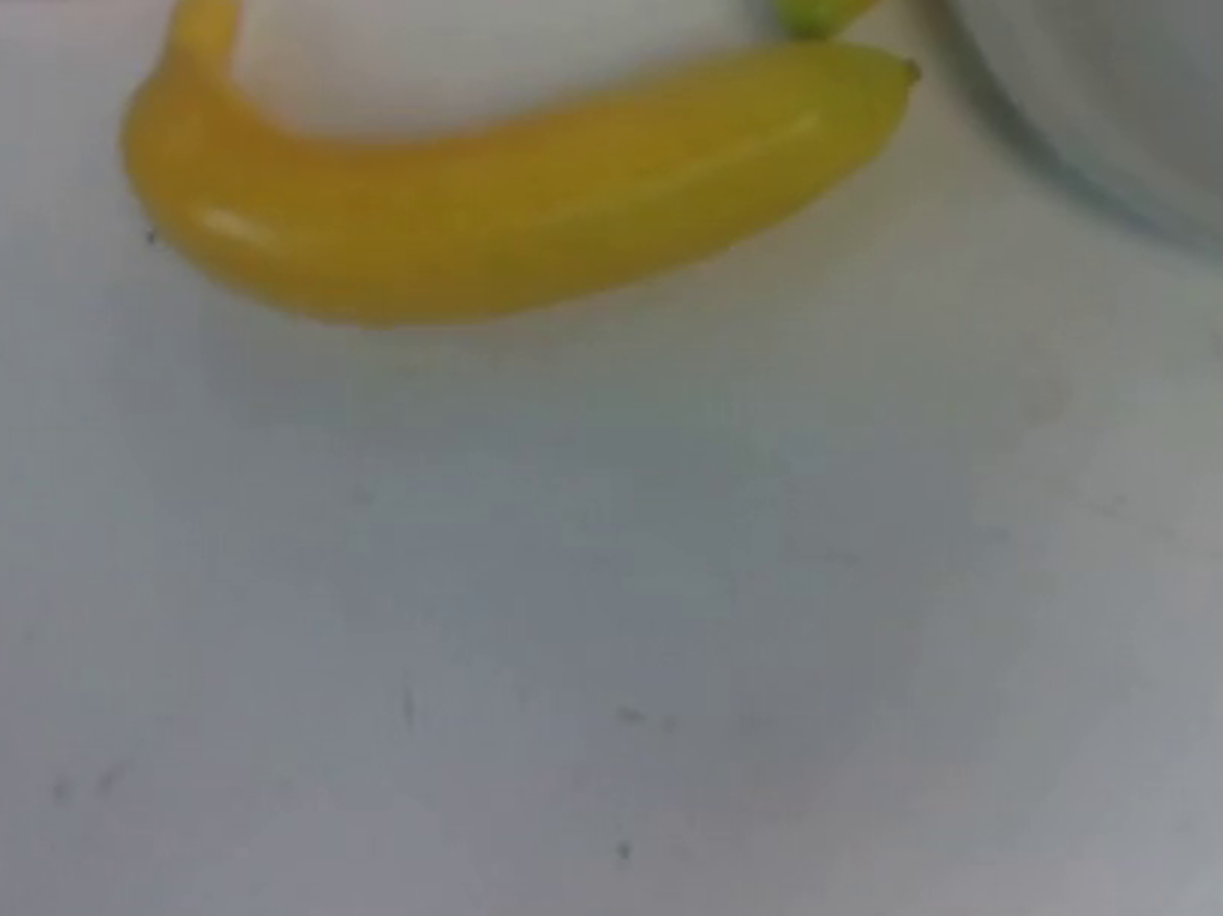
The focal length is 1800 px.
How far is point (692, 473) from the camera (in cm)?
34.9
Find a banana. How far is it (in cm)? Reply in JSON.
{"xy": [605, 190], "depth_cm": 34.8}
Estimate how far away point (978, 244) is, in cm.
34.9
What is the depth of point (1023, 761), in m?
0.315
